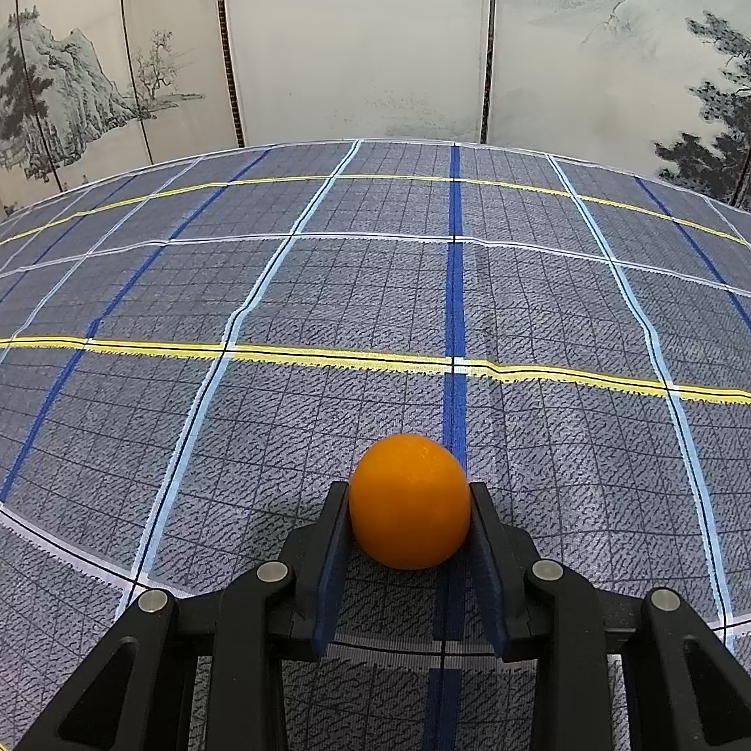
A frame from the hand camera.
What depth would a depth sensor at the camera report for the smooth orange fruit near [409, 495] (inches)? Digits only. 3.8
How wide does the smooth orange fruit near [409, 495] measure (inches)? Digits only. 1.2
